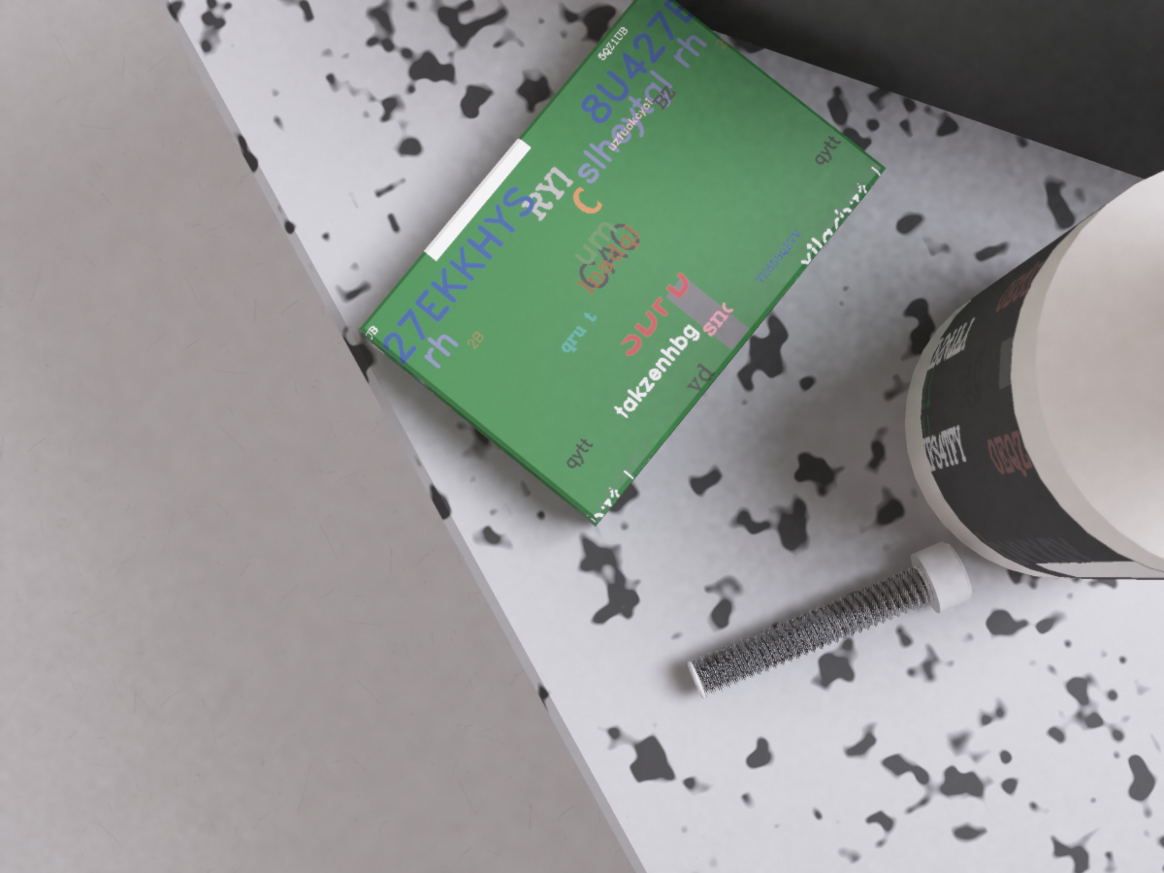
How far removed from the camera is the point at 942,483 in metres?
0.292

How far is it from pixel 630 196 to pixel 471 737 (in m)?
0.791

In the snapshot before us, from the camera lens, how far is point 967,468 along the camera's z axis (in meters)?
0.271

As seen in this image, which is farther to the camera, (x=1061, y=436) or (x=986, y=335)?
(x=986, y=335)

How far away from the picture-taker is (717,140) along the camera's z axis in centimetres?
29.5

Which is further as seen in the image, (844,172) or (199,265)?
(199,265)

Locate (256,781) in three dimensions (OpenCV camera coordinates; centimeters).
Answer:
(-21.4, 22.7, 103.9)

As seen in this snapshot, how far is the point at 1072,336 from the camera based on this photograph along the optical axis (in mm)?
218

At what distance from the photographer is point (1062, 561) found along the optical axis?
0.266 metres

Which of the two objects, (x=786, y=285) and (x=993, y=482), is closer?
(x=993, y=482)

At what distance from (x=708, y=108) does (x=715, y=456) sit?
0.068m

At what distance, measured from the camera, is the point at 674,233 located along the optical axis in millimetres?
293

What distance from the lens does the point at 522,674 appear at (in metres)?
1.045

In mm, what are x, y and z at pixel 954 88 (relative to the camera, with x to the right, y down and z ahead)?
(72, -67, 305)

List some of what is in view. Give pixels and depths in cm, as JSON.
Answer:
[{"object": "box", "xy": [622, 253], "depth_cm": 29.3}]

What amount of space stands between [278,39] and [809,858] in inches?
7.63

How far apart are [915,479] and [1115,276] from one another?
10.1 centimetres

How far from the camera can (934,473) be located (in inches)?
11.59
